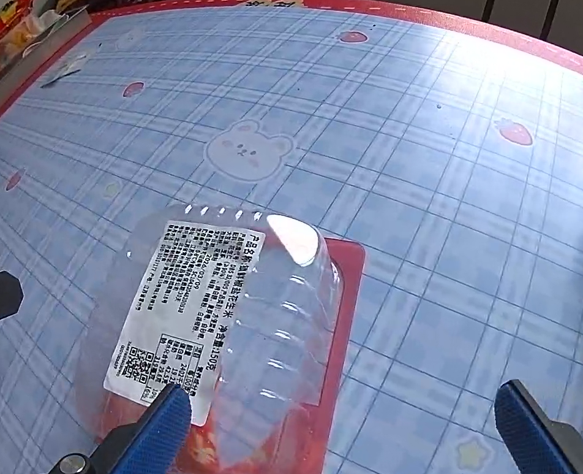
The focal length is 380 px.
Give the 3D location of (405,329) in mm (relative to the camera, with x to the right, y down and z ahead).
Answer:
(53, 43, 167)

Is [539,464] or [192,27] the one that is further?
[192,27]

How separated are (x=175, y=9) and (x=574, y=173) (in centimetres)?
54.3

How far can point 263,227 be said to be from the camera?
156 millimetres

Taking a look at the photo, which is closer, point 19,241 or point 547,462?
point 547,462

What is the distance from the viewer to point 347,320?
17.6 centimetres

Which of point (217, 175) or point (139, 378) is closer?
point (139, 378)

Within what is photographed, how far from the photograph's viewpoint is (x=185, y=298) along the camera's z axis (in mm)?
145

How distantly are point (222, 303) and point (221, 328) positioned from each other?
1.0 cm

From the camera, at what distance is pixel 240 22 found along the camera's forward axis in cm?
38.6

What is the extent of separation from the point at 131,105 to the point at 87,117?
0.062 meters

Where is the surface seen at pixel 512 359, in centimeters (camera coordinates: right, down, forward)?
(10.2, 5.6, 14.7)

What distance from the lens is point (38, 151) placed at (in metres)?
0.337

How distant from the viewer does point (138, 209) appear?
24.6 cm

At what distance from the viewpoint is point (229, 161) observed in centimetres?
25.2

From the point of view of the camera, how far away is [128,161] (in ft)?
0.917

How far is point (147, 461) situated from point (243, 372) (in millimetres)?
51

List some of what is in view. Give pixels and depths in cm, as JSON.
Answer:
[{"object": "plastic tray", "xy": [245, 354], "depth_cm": 12.9}]
